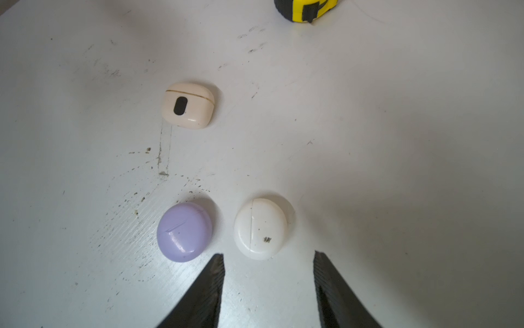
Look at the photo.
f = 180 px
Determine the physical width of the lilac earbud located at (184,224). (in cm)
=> It's about 4.8 centimeters across.
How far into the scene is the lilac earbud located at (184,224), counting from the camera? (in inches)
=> 6.5 inches from the camera.
